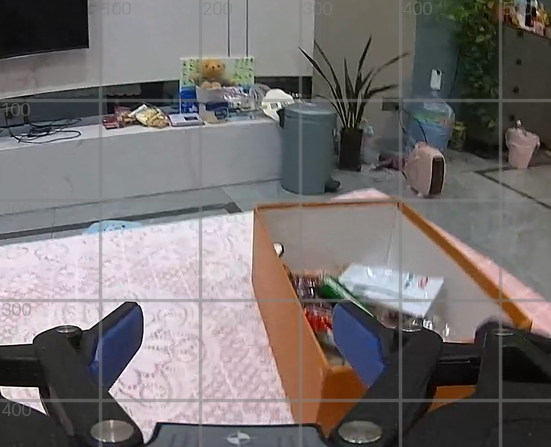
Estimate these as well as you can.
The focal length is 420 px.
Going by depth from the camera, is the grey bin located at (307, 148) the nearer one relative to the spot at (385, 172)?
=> yep
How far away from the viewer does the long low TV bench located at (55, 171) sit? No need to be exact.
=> It's roughly 5 feet from the lens.
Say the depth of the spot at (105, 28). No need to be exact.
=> I'd say 5 feet.
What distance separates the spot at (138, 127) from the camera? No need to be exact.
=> The camera is 6 feet from the spot at (138, 127).
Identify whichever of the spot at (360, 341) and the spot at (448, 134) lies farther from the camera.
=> The spot at (448, 134).
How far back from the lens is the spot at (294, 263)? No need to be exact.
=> Estimated at 2 feet.
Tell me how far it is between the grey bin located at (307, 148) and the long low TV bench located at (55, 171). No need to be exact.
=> Around 4 feet, point to point.
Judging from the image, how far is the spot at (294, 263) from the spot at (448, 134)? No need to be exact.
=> Around 7 feet, point to point.
